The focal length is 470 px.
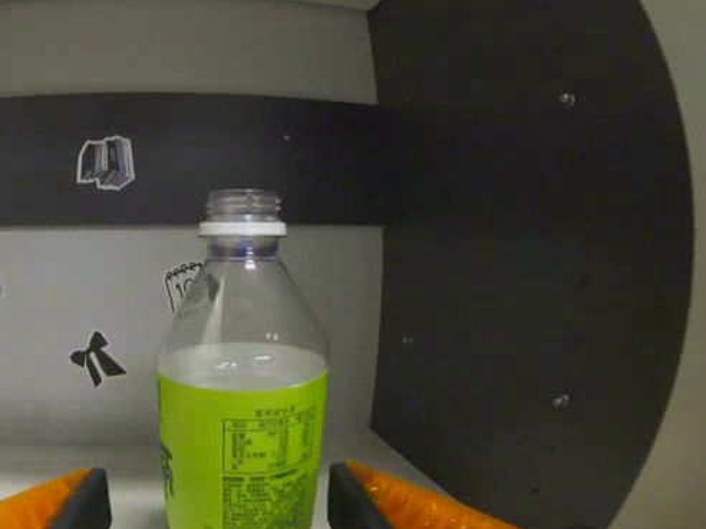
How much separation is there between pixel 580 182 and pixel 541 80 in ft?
0.221

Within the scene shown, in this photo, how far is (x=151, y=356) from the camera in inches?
12.84

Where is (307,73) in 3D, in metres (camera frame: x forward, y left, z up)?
(0.370, 0.030, 0.188)

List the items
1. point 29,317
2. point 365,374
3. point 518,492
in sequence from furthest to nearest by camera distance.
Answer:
point 365,374 → point 29,317 → point 518,492

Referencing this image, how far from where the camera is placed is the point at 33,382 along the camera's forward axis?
0.937ft

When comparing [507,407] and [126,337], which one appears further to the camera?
[126,337]

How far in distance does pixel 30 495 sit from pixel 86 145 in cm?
29.2

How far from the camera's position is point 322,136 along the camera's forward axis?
376 millimetres

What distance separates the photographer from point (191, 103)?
12.91 inches

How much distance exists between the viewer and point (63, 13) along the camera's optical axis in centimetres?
27.5

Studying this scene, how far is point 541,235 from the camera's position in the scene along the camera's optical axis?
0.771 feet

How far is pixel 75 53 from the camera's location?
0.284m

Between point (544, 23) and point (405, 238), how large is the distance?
214mm

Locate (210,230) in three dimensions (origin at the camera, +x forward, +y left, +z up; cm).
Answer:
(14.6, 4.7, 1.3)

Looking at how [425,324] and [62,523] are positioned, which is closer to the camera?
[62,523]

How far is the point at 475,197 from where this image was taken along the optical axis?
286mm

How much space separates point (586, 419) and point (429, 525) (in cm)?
12.7
